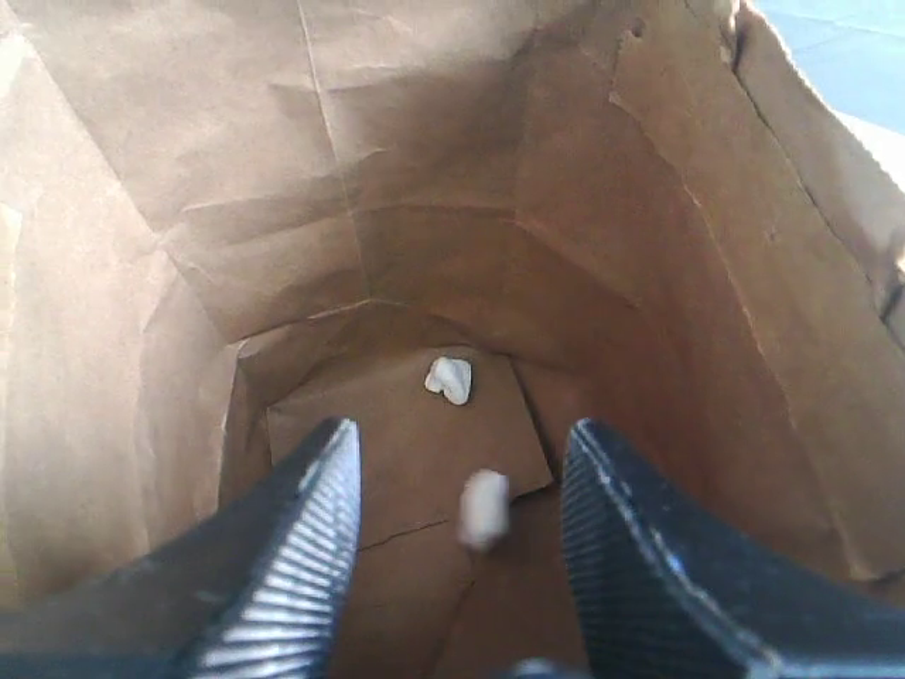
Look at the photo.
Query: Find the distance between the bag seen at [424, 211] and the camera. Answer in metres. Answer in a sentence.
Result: Measured from the camera, the bag seen at [424, 211] is 0.286 meters away.
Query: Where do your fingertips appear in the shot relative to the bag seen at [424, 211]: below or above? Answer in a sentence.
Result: The fingertips appear below the bag seen at [424, 211] in the shot.
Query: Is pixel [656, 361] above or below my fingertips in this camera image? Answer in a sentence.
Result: In the camera image, pixel [656, 361] is above the fingertips.
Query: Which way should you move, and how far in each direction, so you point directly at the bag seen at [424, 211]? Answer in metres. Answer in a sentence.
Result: Aligning the claw with the bag seen at [424, 211] in the gripper's own frame takes 0.010 meters left and 0.012 meters up.
